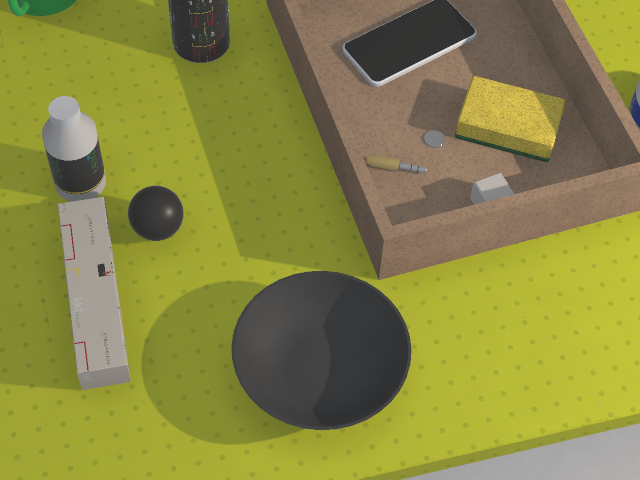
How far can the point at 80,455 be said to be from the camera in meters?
1.18

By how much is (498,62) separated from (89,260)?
527mm

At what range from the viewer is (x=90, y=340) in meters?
1.20

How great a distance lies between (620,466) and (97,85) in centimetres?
122.6

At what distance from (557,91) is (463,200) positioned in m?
0.19

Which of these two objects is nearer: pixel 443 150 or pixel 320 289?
pixel 320 289

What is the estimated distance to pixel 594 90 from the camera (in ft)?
4.47

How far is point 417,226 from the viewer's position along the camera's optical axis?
1.24m

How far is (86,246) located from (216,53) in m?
0.30

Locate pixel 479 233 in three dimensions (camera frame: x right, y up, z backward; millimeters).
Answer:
(161, 7, -1278)

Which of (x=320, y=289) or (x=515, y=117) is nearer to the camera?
(x=320, y=289)

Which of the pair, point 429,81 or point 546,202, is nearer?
point 546,202

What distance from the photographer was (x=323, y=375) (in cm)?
122.7

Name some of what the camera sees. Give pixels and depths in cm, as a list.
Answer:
- phone (408,41): 145.6 cm
- sponge (510,118): 136.7 cm

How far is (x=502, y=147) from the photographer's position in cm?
137.9

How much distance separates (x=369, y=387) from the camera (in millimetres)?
1215

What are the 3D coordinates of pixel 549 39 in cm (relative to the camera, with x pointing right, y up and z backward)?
(26.2, 22.9, -144.3)

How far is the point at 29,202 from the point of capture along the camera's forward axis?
4.376 ft
